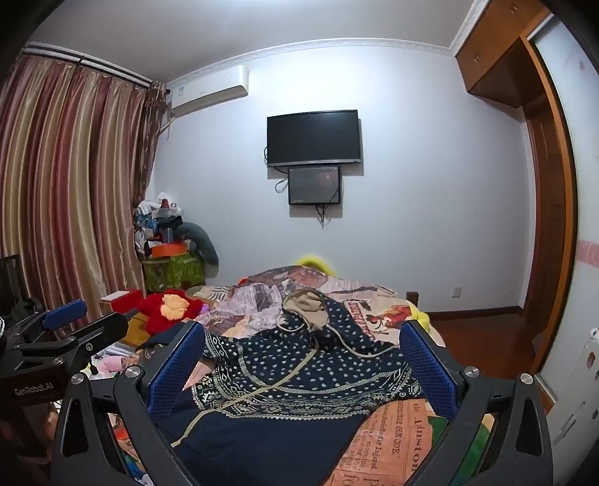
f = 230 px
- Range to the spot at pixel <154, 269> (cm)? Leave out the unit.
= 165.3
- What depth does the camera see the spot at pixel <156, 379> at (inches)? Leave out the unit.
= 2.5
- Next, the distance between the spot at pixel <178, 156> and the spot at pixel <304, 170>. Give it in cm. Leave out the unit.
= 131.5
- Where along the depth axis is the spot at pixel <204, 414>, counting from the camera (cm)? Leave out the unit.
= 27.2
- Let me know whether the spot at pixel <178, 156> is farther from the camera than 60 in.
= yes
